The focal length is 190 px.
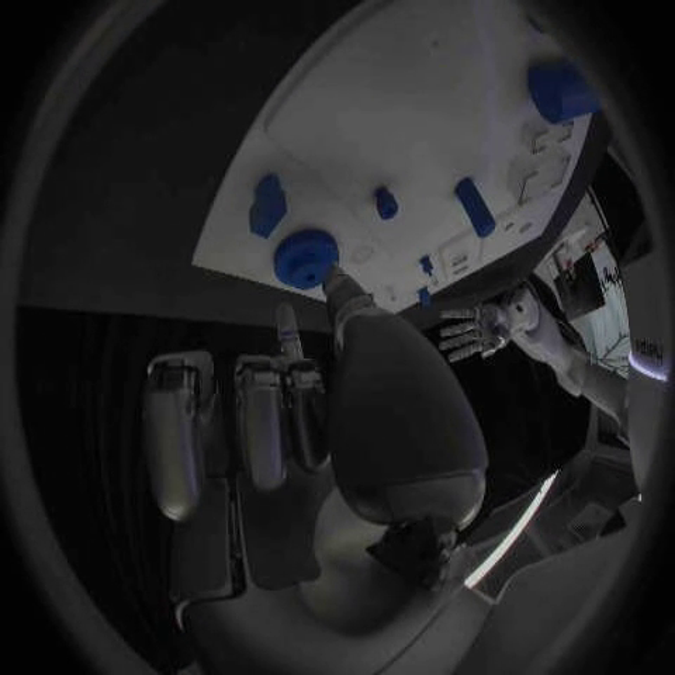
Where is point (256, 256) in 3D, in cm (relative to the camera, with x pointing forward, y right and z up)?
(15.2, -6.5, 5.5)

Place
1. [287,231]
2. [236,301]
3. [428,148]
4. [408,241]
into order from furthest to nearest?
[236,301]
[408,241]
[287,231]
[428,148]

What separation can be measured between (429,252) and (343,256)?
4.75 inches

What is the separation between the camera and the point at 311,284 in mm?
176

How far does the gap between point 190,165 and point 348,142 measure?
3.53 inches

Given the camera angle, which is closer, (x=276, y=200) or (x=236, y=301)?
(x=276, y=200)

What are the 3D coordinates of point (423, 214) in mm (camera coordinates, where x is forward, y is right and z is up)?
(136, 77, 82)

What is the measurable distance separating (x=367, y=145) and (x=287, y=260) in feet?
0.30

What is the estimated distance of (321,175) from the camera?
0.300 feet

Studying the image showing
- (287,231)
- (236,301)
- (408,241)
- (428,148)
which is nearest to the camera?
(428,148)

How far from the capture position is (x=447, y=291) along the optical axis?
0.40m

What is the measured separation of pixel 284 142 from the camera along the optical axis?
70 mm

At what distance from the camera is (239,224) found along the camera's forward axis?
11.8 centimetres

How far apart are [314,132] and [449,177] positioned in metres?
0.10

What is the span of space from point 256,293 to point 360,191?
15.2 cm

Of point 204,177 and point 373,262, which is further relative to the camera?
point 373,262

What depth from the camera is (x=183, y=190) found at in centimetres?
8.4

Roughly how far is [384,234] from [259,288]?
14.1cm

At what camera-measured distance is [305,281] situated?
170 millimetres

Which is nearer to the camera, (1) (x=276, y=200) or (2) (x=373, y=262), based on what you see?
(1) (x=276, y=200)

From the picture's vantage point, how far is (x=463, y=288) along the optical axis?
404 millimetres

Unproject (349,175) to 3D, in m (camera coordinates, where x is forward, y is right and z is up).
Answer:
(0.095, 0.010, 0.075)

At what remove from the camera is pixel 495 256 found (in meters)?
0.27
